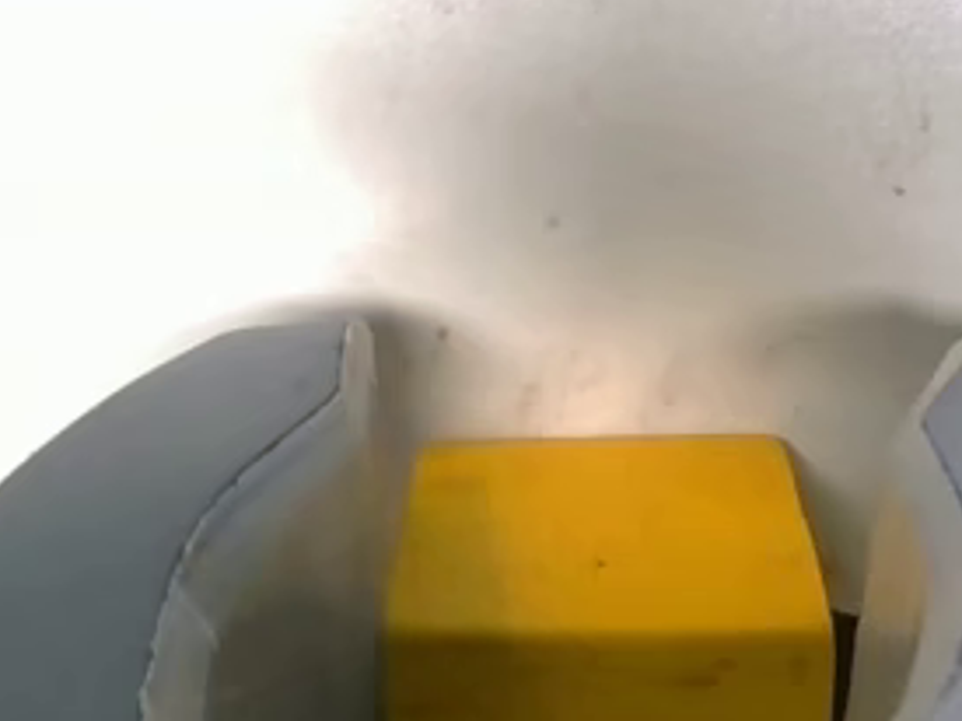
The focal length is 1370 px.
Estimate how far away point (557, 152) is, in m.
0.14
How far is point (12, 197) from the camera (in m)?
0.15
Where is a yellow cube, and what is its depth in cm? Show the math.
Position in the image: (610, 628)
Opposite edges: (387, 664), (831, 639)
Span in pixels = √((831 − 387)² + (664 − 639)²) = 445 px
Actual span ≈ 3.9 cm
Depth = focal length × actual span ÷ span in pixels = 1370 × 3.9 ÷ 445 = 12.0 cm
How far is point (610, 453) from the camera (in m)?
0.15
